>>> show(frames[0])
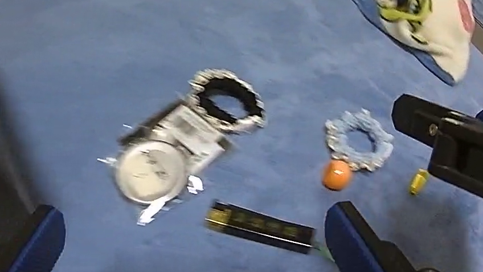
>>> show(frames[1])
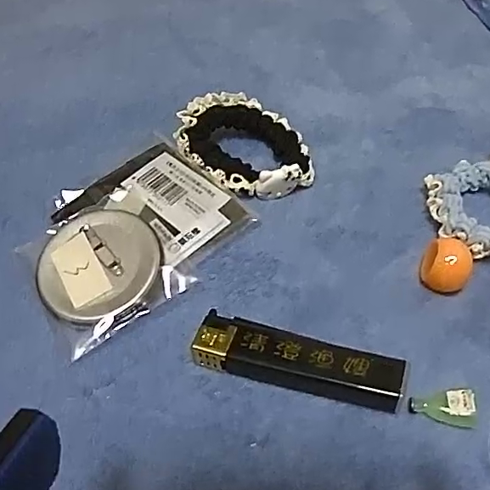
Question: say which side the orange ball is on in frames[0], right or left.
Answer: right

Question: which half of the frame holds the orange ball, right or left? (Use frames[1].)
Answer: right

